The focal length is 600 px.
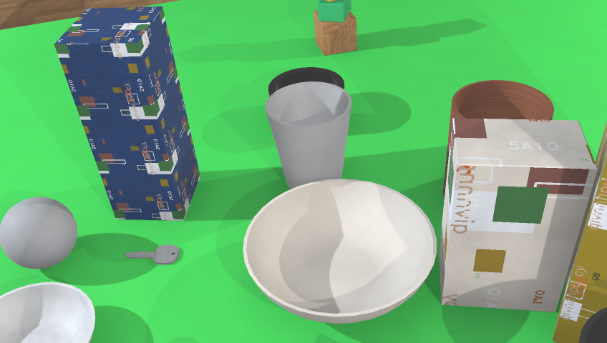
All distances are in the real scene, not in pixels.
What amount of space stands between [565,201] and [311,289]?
8.98 inches

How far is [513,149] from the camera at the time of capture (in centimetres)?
43.7

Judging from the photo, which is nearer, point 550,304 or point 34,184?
point 550,304

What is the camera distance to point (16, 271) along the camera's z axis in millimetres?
591

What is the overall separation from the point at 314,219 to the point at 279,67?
1.174ft

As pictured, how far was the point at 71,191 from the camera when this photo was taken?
687 mm

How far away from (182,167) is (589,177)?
388mm

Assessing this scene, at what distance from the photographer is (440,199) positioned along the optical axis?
63.2 cm

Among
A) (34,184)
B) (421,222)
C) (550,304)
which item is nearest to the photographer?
(550,304)

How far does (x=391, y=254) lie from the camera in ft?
1.849

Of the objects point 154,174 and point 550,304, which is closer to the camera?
point 550,304

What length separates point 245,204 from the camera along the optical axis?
648 mm

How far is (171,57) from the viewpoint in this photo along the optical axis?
591 mm

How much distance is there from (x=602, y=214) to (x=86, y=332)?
41.0 cm

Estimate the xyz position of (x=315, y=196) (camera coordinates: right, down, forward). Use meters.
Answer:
(0.012, 0.025, 0.597)

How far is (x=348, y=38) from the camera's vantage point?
899mm

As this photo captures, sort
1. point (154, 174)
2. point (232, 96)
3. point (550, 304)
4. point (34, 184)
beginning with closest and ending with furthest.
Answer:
point (550, 304)
point (154, 174)
point (34, 184)
point (232, 96)

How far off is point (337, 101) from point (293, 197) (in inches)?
4.83

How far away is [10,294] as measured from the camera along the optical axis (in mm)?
529

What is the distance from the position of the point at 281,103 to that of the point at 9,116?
0.425 meters

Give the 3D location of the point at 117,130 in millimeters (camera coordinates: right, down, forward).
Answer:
(-176, -39, 567)

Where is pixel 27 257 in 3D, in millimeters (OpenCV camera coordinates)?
(-255, 80, 554)
